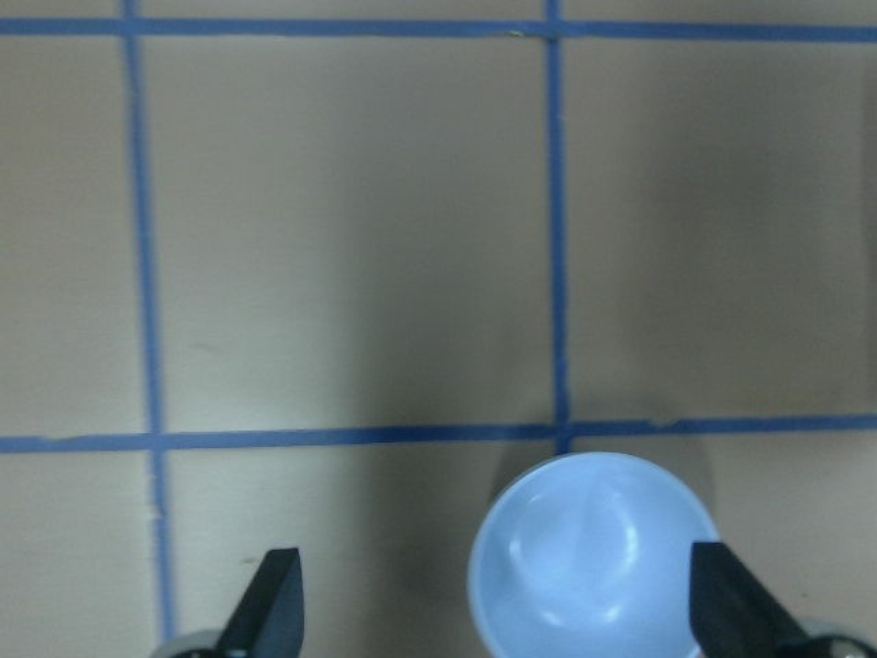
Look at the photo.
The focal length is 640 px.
Q1. Compute the lateral displacement of the blue bowl located at column 580, row 562 from the center of the fingertips. Answer in a sentence.
A1. To be in line with the blue bowl located at column 580, row 562, the fingertips should slide 2.7 in to the right.

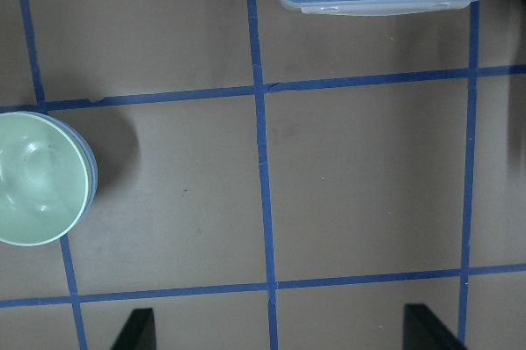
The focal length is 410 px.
Q2. Compute the lateral displacement of the green bowl located at column 28, row 174 from the center of the fingertips. Answer in a sentence.
A2. To be in line with the green bowl located at column 28, row 174, the fingertips should slide 10.2 in to the left.

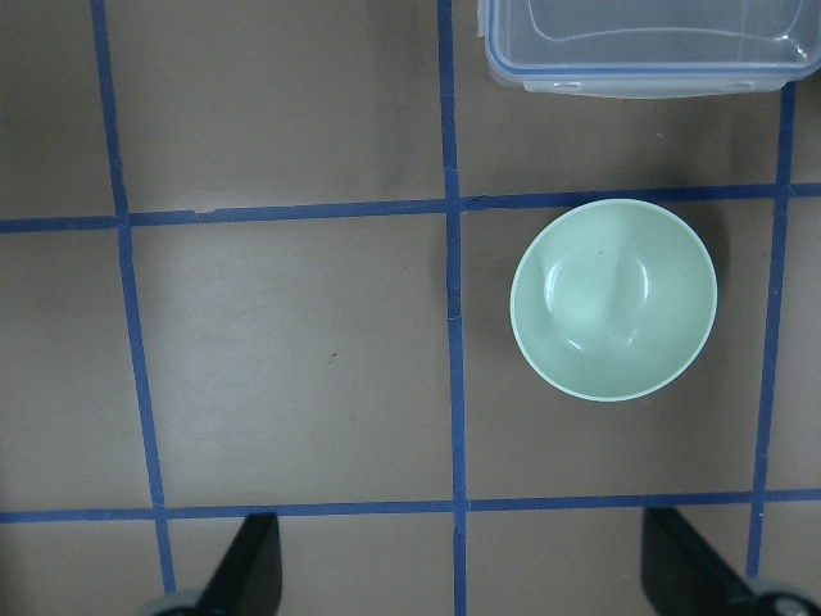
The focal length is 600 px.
Q3. Compute the lateral displacement of the green bowl located at column 613, row 294 from the center of the fingertips. Answer in a sentence.
A3. To be in line with the green bowl located at column 613, row 294, the fingertips should slide 5.3 in to the right.

